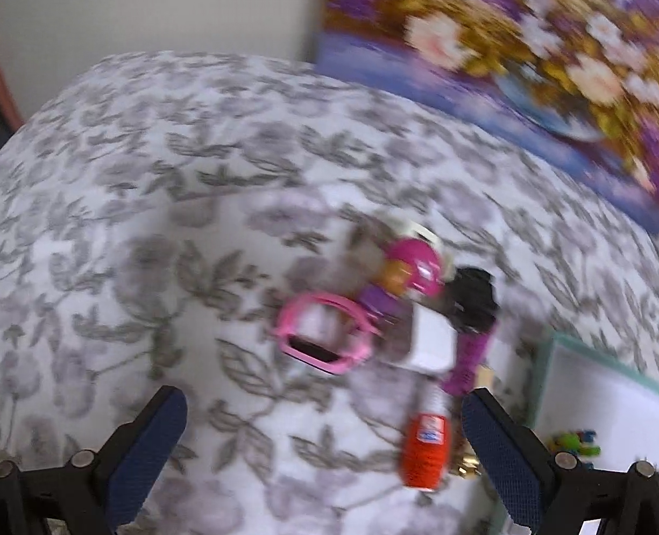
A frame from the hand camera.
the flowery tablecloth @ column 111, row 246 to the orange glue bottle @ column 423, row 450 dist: 0.30 meters.
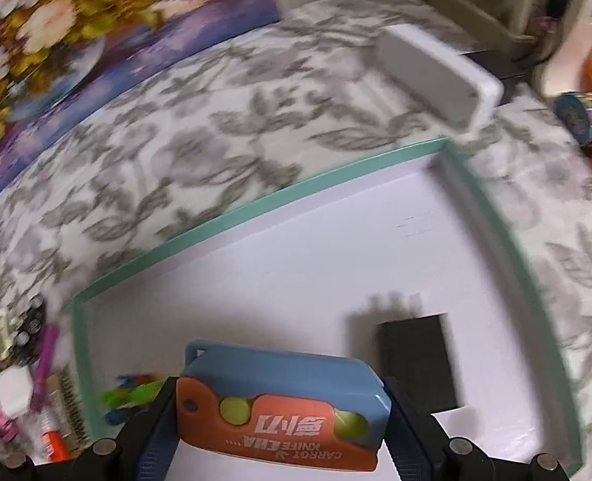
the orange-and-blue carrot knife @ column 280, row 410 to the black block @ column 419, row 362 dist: 0.09 meters.
